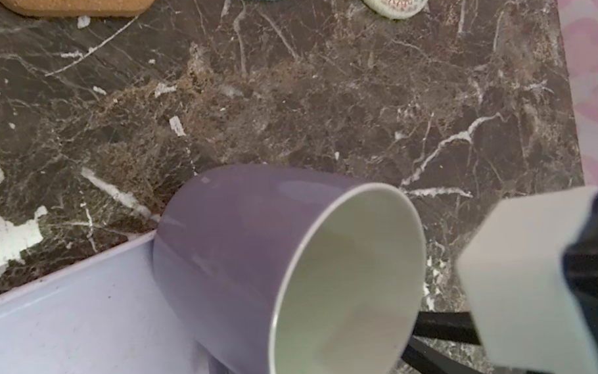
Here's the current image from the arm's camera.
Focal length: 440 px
- depth from camera for the spot at (176,250)
Give it in mm. Tell me briefly.
- Depth: 187 mm.
- What depth would a depth sensor at the camera report for the spot at (505,147), in mm? Tell me briefly.
- It's 467 mm away.
- Estimate the true distance between the spot at (136,59) and the spot at (570,291). Give it in mm. Tell me briefly.
- About 194 mm.
- depth of the spot at (519,263)
Give it in mm. Tell me briefly.
- Its depth is about 101 mm.
- What's the spatial distance between the spot at (505,147) and the spot at (6,112), in mm? Tell me briefly.
- That's roughly 423 mm.
- Distance to the spot at (6,112) exceeds distance to the spot at (570,291) by how much, in mm? Tell me briefly.
- That's about 72 mm.
- Estimate depth: the spot at (267,208). Give it in mm. Tell me briefly.
- The camera is 166 mm from the spot at (267,208).
- What is the distance between the camera and the spot at (136,59), in mm? Tell me briefly.
- The depth is 217 mm.
